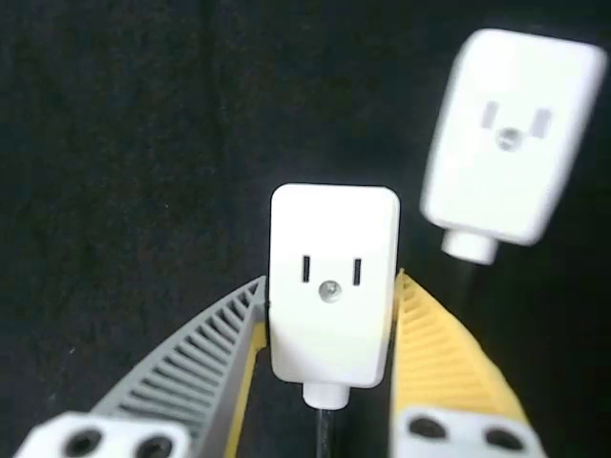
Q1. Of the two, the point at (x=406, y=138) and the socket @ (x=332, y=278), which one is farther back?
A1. It's the point at (x=406, y=138).

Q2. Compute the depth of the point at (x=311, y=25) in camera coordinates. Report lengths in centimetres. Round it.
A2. Looks like 13 centimetres.

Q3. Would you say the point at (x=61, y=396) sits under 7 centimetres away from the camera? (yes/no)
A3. No

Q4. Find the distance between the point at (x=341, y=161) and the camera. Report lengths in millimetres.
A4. Roughly 132 millimetres from the viewpoint.

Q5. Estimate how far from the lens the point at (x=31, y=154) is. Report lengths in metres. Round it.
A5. I'd estimate 0.15 metres.

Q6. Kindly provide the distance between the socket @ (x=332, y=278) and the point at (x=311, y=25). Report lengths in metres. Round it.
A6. approx 0.08 metres

